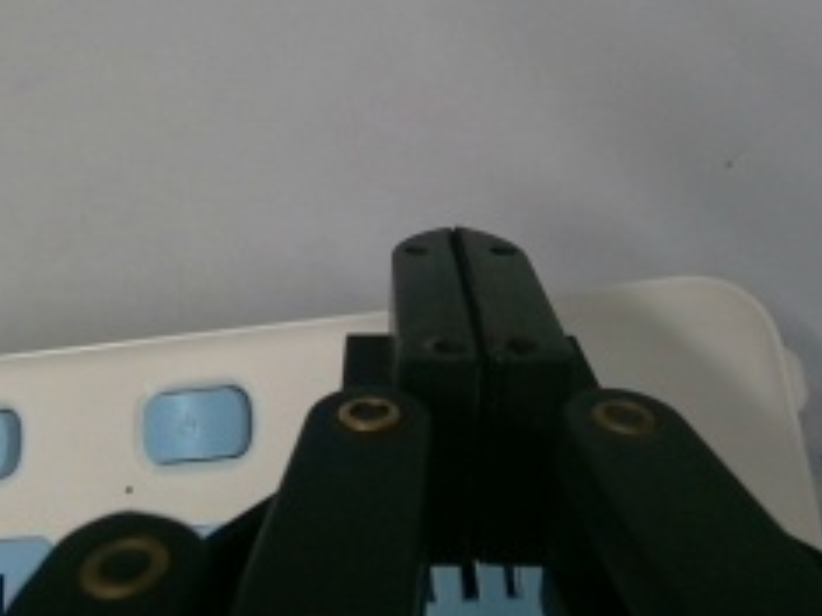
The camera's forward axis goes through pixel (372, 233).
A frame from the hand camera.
1. What is the 3D position of the power strip relative to the camera, given as x, y, z in centimetres with axes x right, y down, z forward?
(-5.1, 3.3, 12.8)
2. Camera-frame coordinates of the small blue buttons (x right, y down, z forward), in centimetres?
(-2.9, 3.1, 12.4)
